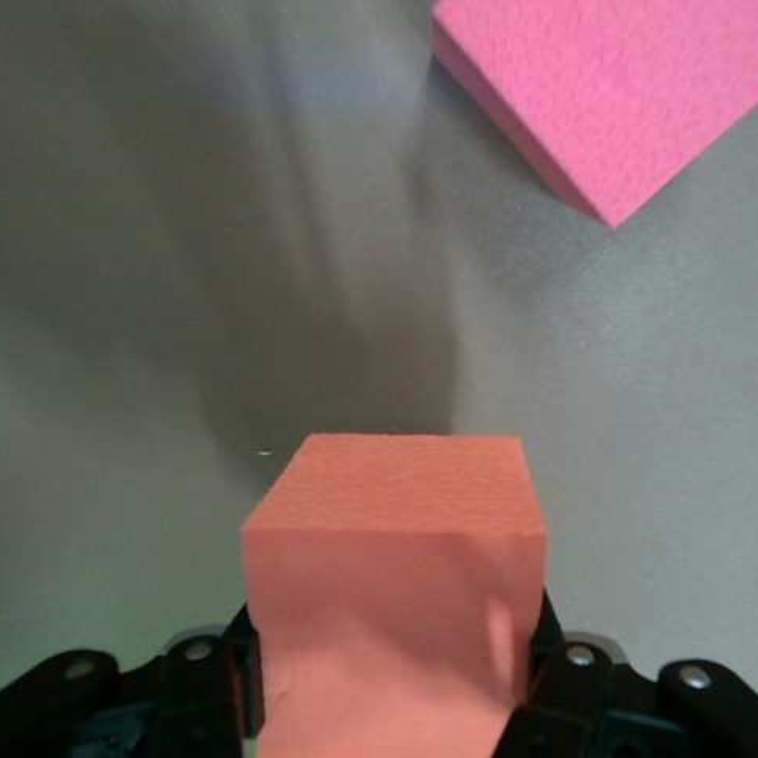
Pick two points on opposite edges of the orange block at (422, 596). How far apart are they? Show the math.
Real size ≈ 5.5 cm
Edges: (248, 596), (540, 596)
Size in pixels = 540 − 248 = 292 px
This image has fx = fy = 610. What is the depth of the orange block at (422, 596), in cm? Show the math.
Distance = focal length × real size ÷ size in pixels = 610 × 5.5 ÷ 292 = 11.5 cm
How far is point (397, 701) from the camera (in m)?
0.121
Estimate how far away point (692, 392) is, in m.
0.213
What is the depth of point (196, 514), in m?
0.225
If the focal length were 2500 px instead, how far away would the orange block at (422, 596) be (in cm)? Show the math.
Distance = focal length × real size ÷ size in pixels = 2500 × 5.5 ÷ 292 = 47.1 cm
